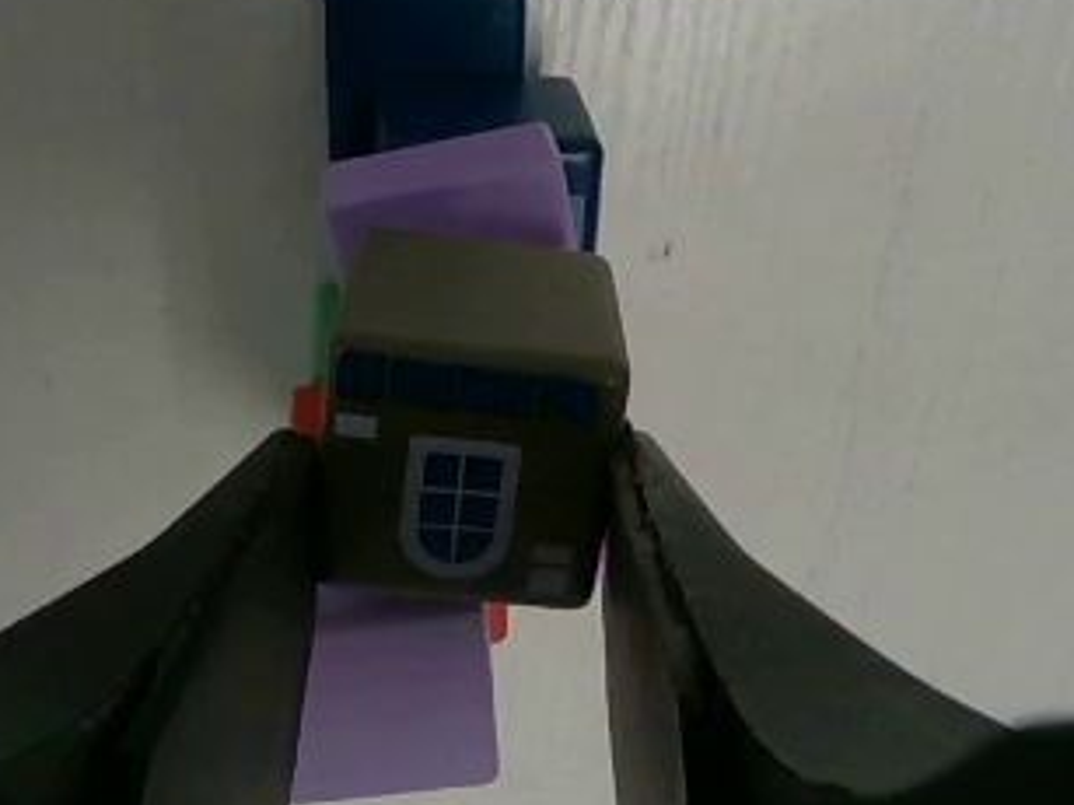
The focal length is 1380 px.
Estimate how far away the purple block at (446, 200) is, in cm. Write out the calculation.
Actual size ≈ 2.9 cm
Edges: (331, 218), (566, 182)
Size in the image = √((566 - 331)² + (218 - 182)²) = 238 px
Depth = focal length × actual size / size in the image = 1380 × 2.9 / 238 = 16.8 cm
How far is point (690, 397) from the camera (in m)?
0.254
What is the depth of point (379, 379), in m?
0.132
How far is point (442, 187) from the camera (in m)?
0.167
